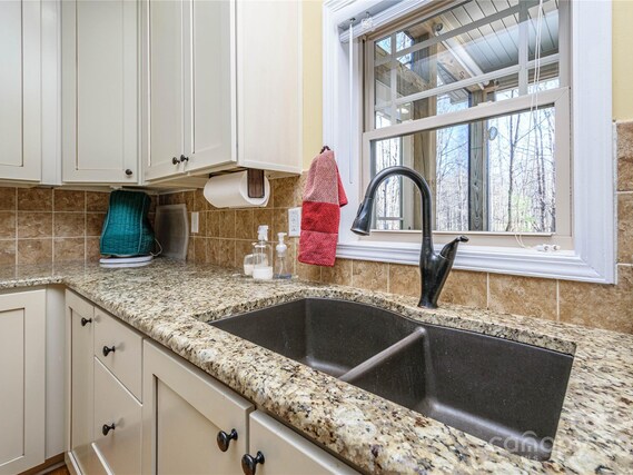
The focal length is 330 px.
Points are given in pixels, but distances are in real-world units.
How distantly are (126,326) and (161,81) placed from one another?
1106mm

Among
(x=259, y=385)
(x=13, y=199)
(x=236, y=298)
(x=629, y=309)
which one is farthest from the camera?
(x=13, y=199)

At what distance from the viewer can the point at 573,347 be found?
61 cm

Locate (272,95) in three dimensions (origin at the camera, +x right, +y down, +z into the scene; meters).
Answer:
(-0.17, -0.54, 1.23)

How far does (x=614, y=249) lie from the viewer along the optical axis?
676 mm

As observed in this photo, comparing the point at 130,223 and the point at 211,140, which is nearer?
the point at 211,140

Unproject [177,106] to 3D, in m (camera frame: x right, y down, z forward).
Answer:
(-0.58, -0.55, 1.38)

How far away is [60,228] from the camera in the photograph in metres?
1.93

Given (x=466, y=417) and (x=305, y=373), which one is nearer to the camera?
(x=305, y=373)

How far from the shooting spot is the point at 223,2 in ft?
3.77

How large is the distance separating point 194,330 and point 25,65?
172cm

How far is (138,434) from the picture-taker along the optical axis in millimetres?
856

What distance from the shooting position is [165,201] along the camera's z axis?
2.23 m

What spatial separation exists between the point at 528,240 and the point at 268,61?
1.07 meters

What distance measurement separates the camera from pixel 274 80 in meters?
1.24

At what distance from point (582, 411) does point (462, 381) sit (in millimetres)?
370

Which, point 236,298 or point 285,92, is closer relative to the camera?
point 236,298

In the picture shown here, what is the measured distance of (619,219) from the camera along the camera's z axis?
0.67 metres

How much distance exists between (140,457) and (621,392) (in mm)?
1016

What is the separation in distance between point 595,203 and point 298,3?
1.30m

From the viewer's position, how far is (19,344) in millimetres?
1347

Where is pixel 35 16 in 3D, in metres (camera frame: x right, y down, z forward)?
(-1.33, -1.05, 1.60)

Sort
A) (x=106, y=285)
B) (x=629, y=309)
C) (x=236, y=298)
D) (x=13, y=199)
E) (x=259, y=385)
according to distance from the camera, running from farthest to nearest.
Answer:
1. (x=13, y=199)
2. (x=106, y=285)
3. (x=236, y=298)
4. (x=629, y=309)
5. (x=259, y=385)
